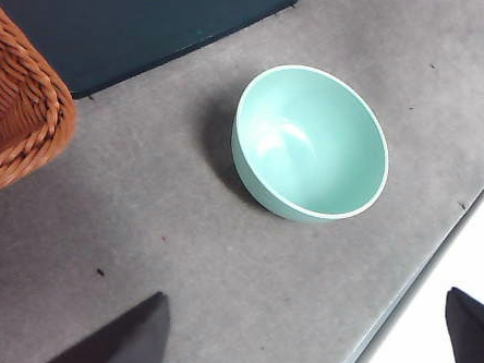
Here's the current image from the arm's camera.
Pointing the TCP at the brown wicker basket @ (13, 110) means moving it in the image up.
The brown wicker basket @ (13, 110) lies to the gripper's left.
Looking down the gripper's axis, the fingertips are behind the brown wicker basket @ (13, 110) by 169 mm.
